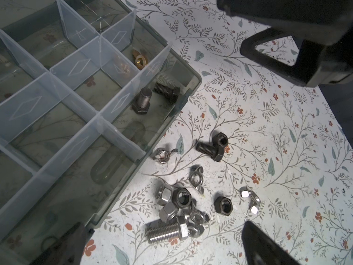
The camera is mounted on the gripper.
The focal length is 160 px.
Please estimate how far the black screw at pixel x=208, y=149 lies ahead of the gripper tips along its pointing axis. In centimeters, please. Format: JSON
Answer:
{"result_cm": 15.4}
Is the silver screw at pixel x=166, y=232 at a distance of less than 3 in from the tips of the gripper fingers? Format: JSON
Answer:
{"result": false}
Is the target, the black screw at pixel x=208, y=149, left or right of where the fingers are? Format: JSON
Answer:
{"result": "right"}
